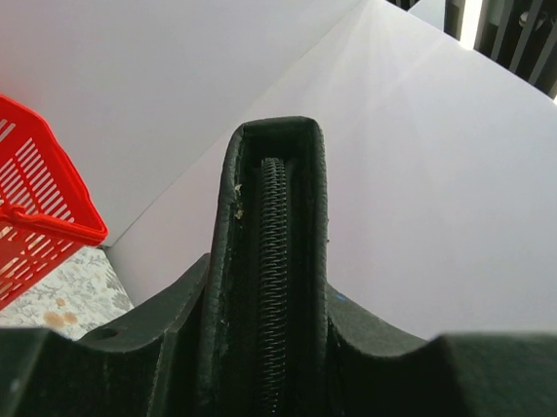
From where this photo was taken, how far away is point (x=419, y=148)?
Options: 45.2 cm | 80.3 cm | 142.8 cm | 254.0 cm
80.3 cm
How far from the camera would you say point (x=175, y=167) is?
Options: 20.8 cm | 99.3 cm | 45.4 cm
99.3 cm
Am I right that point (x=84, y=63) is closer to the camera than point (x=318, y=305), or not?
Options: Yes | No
No
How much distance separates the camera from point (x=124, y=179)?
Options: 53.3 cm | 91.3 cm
91.3 cm
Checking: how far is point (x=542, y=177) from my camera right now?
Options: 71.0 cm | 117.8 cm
71.0 cm
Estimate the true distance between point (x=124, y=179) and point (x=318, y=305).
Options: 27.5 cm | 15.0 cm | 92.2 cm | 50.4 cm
92.2 cm
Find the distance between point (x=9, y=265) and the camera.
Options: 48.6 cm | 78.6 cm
48.6 cm
